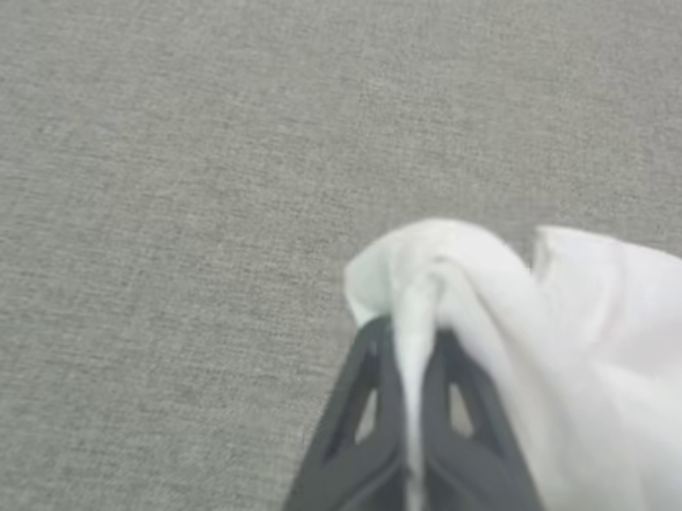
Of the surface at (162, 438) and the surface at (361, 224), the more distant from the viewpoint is the surface at (361, 224).
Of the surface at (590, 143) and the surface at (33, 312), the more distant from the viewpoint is the surface at (590, 143).
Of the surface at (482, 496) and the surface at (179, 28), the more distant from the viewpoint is the surface at (179, 28).
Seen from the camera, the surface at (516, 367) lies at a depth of 0.091 m.
